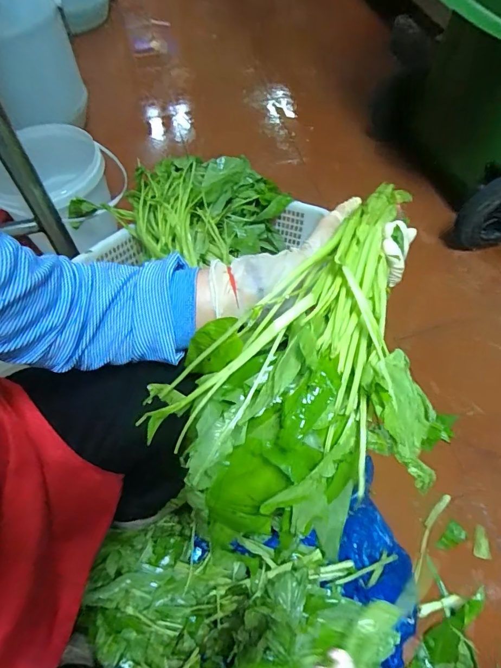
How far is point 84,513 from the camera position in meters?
0.423

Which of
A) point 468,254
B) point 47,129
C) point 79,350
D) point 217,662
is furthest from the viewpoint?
point 468,254

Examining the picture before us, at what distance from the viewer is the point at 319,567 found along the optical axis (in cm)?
60.8

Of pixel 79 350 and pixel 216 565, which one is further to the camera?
pixel 216 565

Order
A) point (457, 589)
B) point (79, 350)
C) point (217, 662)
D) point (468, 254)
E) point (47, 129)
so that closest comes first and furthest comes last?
1. point (79, 350)
2. point (217, 662)
3. point (457, 589)
4. point (47, 129)
5. point (468, 254)

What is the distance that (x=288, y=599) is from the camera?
0.557 m

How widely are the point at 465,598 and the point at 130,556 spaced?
489 mm

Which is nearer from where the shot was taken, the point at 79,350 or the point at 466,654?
the point at 79,350

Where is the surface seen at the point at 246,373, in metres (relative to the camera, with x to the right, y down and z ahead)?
(-0.003, 0.030, 0.315)

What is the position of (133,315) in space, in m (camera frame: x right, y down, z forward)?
(-0.095, -0.015, 0.340)

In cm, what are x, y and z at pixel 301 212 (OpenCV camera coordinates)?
(10.4, -25.0, 85.9)

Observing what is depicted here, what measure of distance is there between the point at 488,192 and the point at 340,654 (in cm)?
86.4

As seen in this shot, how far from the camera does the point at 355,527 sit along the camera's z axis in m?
0.654

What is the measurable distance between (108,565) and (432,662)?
46.6 cm

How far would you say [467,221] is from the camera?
0.849 m

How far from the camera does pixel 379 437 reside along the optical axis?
737 millimetres

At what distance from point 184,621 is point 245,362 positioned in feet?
1.440

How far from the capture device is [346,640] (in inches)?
10.60

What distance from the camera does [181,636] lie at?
1.764 feet

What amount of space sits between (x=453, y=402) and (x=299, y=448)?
1.952 ft

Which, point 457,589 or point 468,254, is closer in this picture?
point 457,589

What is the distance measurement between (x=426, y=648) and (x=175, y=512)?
40.2 centimetres

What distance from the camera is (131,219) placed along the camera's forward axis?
2.515 feet
